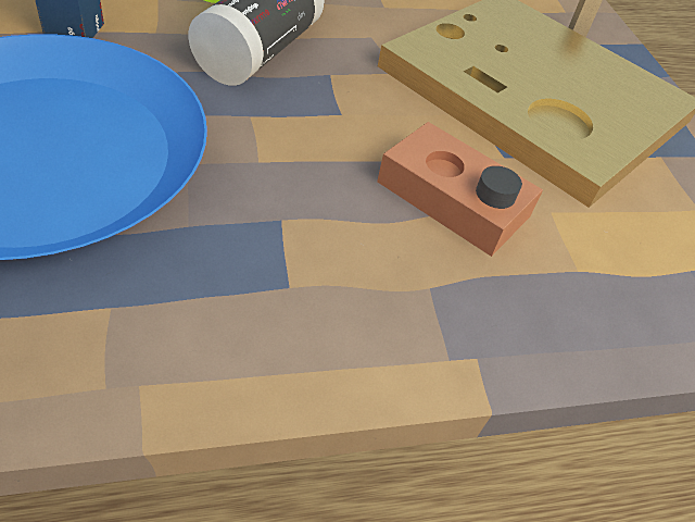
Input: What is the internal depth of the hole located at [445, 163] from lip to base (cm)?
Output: 0.7 cm
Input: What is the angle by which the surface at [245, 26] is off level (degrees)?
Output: 38 degrees
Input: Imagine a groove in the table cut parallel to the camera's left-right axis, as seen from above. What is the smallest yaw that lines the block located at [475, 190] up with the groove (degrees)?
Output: 40 degrees
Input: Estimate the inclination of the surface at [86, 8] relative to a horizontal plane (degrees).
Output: 90 degrees
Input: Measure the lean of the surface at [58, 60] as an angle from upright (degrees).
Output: 54 degrees
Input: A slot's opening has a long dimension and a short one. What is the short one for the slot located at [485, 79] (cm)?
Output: 1.4 cm
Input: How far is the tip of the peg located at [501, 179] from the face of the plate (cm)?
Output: 1.3 cm
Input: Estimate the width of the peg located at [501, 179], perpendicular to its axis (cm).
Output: 2.6 cm
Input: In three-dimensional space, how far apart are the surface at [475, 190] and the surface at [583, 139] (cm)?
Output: 11.9 cm
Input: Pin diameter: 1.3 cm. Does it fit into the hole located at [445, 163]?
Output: yes
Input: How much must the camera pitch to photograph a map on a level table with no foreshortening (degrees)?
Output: 41 degrees
